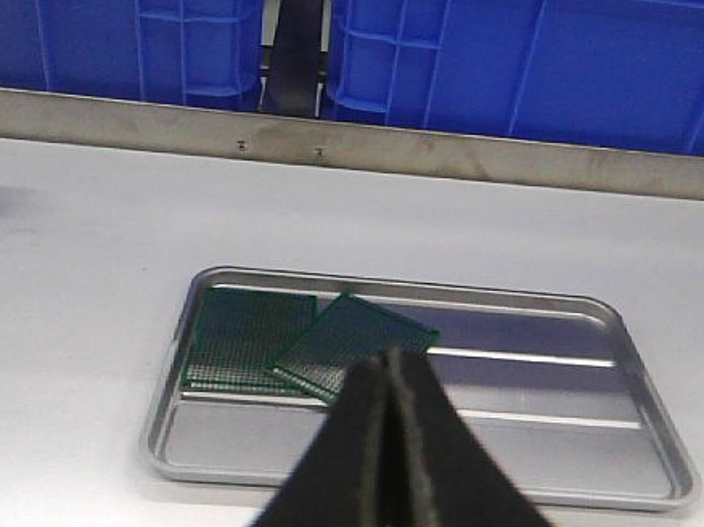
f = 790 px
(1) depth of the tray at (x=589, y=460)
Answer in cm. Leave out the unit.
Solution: 35.9
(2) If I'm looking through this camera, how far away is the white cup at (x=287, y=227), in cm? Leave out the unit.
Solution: not in this picture
